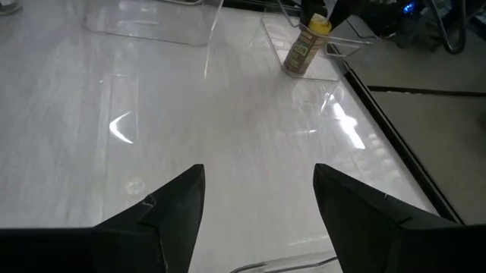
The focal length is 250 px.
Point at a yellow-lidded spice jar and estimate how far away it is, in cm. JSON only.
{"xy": [309, 42], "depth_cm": 44.7}
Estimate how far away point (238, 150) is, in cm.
36.6
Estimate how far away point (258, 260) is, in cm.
28.3
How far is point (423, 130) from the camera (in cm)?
204.0
